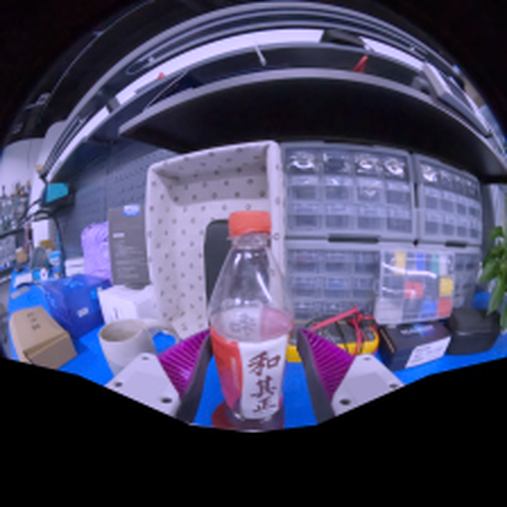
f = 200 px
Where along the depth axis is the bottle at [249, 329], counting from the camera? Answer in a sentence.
The camera is 4.5 inches from the bottle at [249, 329].
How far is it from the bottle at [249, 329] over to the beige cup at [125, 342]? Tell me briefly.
Just about 6.3 inches.
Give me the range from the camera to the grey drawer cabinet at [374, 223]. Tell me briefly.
Estimated at 12.3 inches.
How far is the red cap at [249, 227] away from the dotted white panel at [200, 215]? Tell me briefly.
11.2 inches
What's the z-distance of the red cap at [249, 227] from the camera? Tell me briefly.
About 5.0 inches from the camera.
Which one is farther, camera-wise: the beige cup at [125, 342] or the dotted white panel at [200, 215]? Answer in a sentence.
It's the dotted white panel.
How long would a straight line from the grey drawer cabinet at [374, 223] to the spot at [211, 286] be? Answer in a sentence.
It comes to 12.2 inches.
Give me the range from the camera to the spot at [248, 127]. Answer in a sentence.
The spot at [248, 127] sits about 15.0 inches away.
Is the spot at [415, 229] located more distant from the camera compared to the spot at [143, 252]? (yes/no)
no
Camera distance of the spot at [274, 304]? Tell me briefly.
Maybe 4.8 inches.
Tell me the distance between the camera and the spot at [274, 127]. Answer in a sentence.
Its depth is about 15.0 inches.
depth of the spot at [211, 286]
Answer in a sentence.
The spot at [211, 286] sits about 12.4 inches away.
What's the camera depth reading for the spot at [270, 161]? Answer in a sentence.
I'd estimate 10.3 inches.
